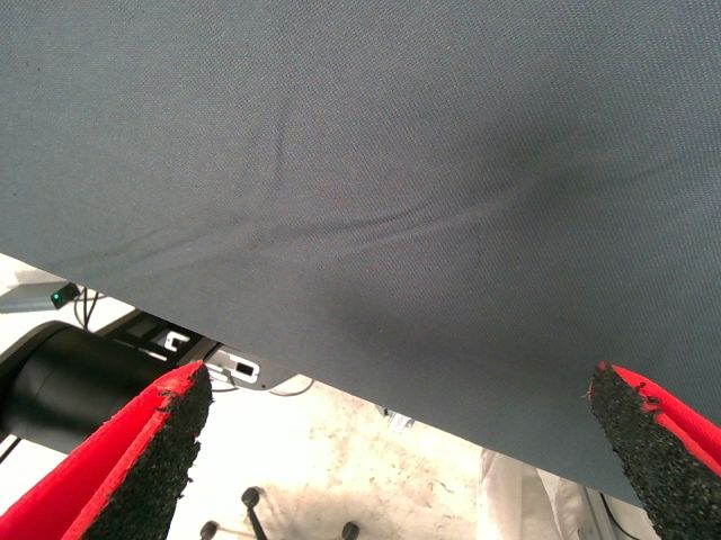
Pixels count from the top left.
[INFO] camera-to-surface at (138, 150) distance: 15.4 cm
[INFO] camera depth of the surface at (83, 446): 7.0 cm
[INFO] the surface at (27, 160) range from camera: 16.3 cm
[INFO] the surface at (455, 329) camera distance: 17.1 cm
